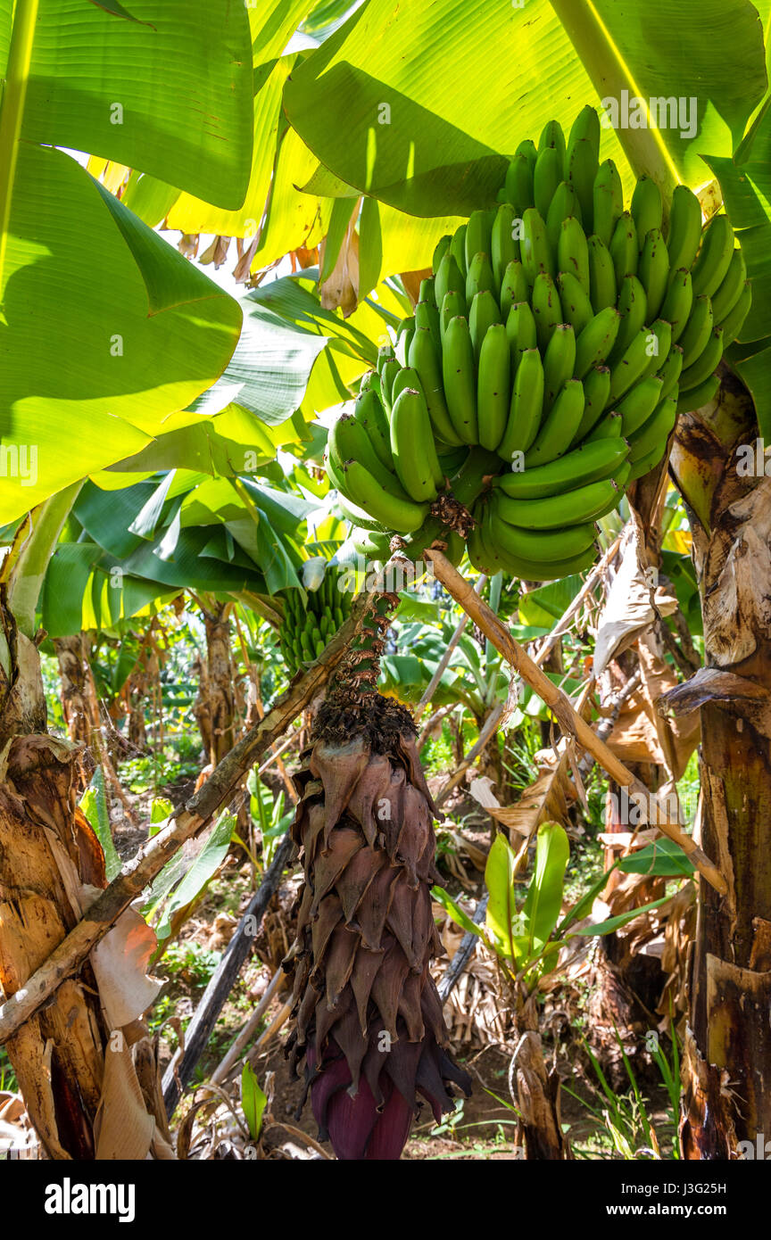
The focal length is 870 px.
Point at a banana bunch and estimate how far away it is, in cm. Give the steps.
Position in the image: (547, 356)
Endpoints: (410, 531), (677, 188)
Apparent span = √((677 - 410)² + (531 - 188)²) = 435 px
Real span ≈ 51.9 cm
Depth = focal length · real span / apparent span = 870 · 51.9 / 435 = 103.8 cm
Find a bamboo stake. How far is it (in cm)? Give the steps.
Position in the image: (566, 712)
Endpoints: (426, 550), (724, 893)
Apparent span = √((724 - 426)² + (893 - 550)²) = 454 px
Real span ≈ 61.3 cm
Depth = focal length · real span / apparent span = 870 · 61.3 / 454 = 117.5 cm
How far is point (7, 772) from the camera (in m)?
1.337
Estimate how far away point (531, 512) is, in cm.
101.1
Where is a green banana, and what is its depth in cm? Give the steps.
Position in the image: (566, 470)
Endpoints: (493, 489), (627, 450)
Apparent span = √((627 - 493)² + (489 - 450)²) = 140 px
Real span ≈ 15.8 cm
Depth = focal length · real span / apparent span = 870 · 15.8 / 140 = 98.2 cm
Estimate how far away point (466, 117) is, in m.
1.251
